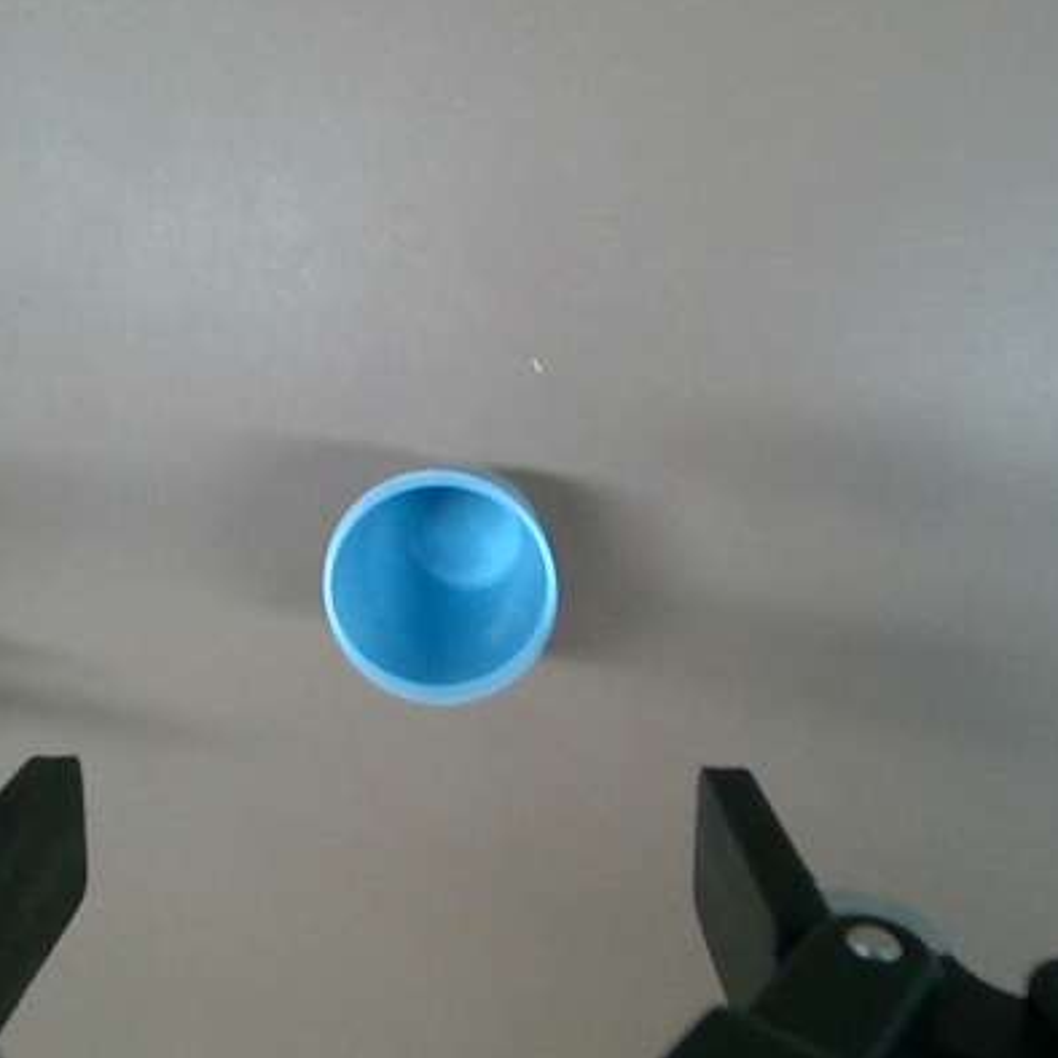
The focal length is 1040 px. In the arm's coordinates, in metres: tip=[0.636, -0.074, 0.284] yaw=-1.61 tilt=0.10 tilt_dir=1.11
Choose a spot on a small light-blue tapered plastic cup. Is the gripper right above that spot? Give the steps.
Small light-blue tapered plastic cup: at (439, 567)
Going straight down, the gripper lands at: (497, 541)
Offset right in the image ≈ -0.026 m
Offset up in the image ≈ -0.012 m
Image right, in the arm's axes = (cos(yaw), sin(yaw)) = (cos(-1.61), sin(-1.61)) = (-0.039, -0.999)
Image up, in the arm's axes = (-sin(yaw), cos(yaw)) = (0.999, -0.039)
Move = offset right × image right + offset up × image up = -0.026 × (-0.039, -0.999) + (-0.012) × (0.999, -0.039) = (-0.011, 0.026) m
Target = tip + move = (0.636, -0.074) + (-0.011, 0.026) = (0.625, -0.048) m
Distance to move = √((-0.011)² + 0.026²) = 0.028 m
Lined up (within 0.02 m)? 0.028 ≥ 0.02, so no
